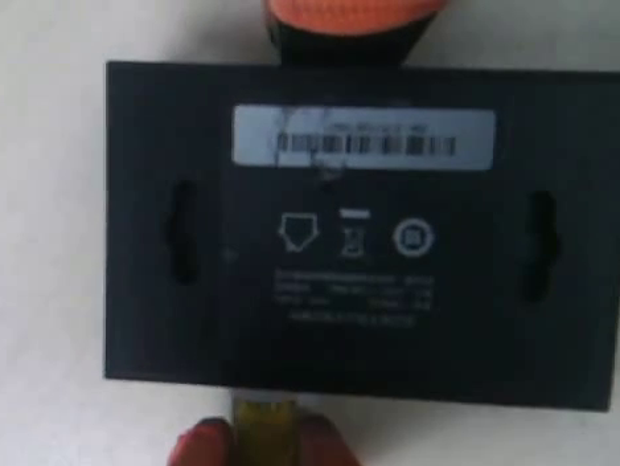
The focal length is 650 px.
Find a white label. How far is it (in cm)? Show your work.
Location: (274, 135)
Opposite edges: (233, 135), (493, 141)
Apparent size = sqrt((493 - 233)**2 + (141 - 135)**2) = 260 px
Physical size ~ 4.1 cm
Distance from the camera = focal length * physical size / apparent size = 650 * 4.1 / 260 = 10.2 cm
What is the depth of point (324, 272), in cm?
10.7
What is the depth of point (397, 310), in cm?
10.6
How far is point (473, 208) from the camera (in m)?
0.104
